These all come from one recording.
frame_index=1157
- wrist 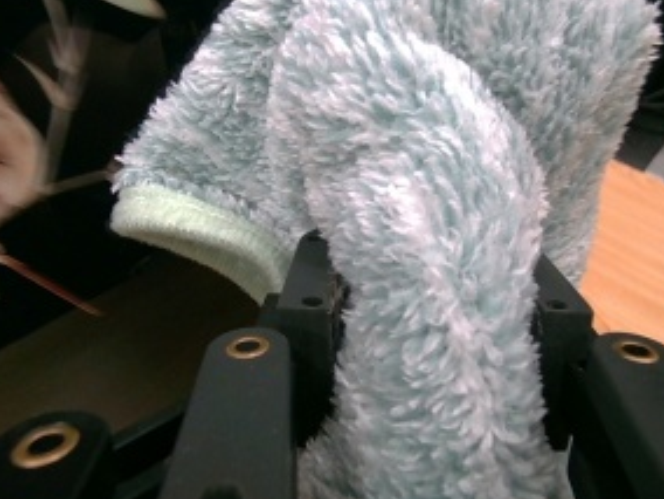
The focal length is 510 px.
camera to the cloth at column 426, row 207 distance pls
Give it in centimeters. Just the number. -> 7.7
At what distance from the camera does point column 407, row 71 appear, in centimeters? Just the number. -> 7.8
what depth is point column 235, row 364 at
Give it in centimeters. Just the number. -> 6.9
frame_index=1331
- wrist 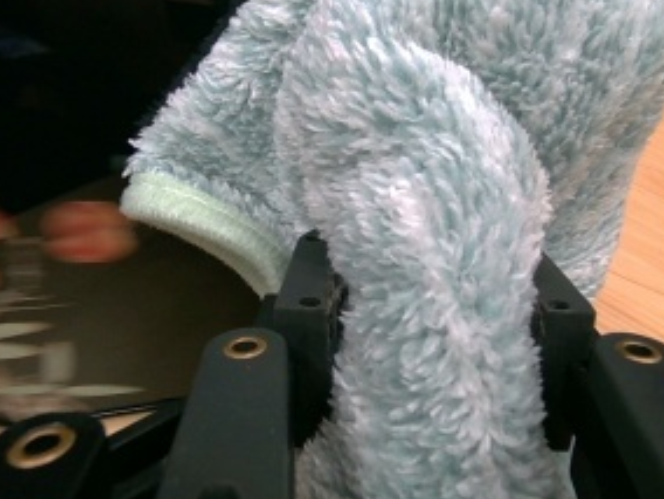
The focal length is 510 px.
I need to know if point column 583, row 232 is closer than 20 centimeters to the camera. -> yes
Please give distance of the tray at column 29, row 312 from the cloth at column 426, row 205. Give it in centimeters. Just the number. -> 11.2
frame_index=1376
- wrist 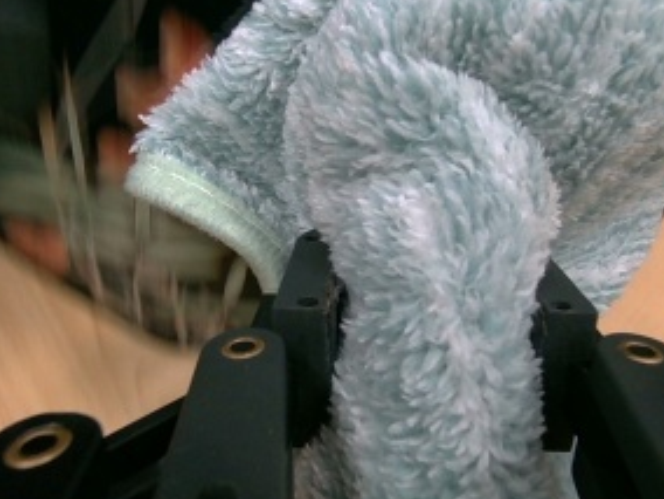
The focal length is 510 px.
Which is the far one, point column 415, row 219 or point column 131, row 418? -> point column 131, row 418
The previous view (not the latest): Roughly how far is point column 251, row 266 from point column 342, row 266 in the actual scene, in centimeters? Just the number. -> 2.5
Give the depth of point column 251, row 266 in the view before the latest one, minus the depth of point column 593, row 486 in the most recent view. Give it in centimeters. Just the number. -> 3.5
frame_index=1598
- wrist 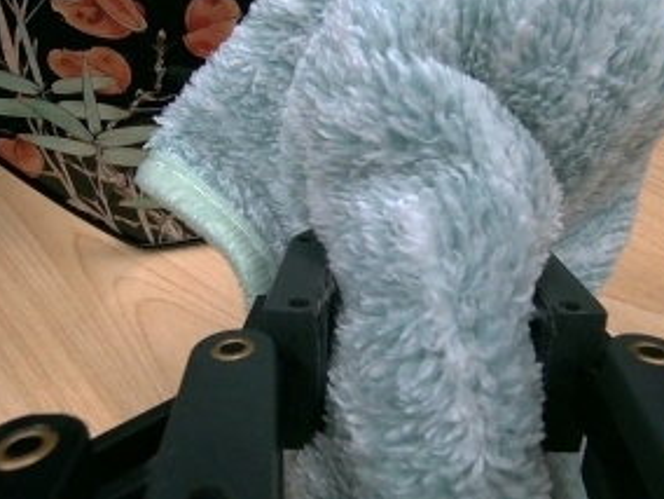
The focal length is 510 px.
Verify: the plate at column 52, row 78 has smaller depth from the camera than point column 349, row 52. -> no
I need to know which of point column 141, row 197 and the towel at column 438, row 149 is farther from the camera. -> point column 141, row 197
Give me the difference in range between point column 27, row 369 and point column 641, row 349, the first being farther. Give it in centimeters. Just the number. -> 10.4
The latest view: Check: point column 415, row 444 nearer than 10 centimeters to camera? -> yes
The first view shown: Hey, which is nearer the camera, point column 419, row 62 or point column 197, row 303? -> point column 419, row 62
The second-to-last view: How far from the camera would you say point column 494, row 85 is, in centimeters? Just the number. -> 8.2
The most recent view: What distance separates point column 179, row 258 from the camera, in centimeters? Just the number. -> 19.5
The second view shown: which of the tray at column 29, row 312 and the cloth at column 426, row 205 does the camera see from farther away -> tray
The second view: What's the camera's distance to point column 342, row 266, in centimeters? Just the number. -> 8.5
